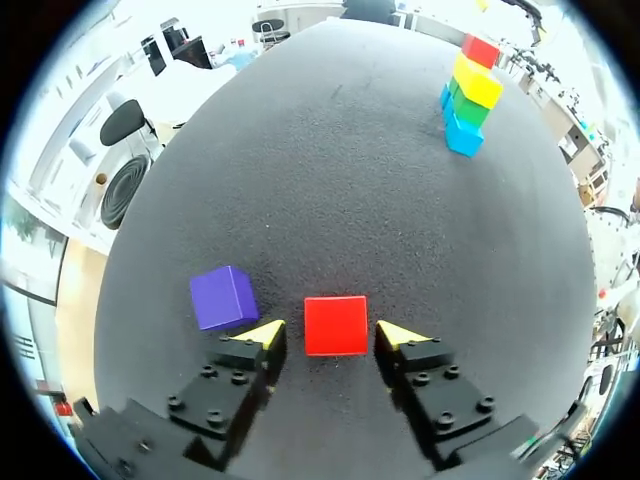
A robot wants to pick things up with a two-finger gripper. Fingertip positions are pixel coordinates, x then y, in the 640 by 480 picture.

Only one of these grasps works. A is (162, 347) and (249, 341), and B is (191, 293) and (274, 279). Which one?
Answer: B

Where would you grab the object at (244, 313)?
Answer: [[205, 256], [268, 351]]

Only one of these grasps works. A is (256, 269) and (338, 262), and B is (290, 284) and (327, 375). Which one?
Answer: B

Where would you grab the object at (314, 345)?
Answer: [[292, 324], [379, 323]]

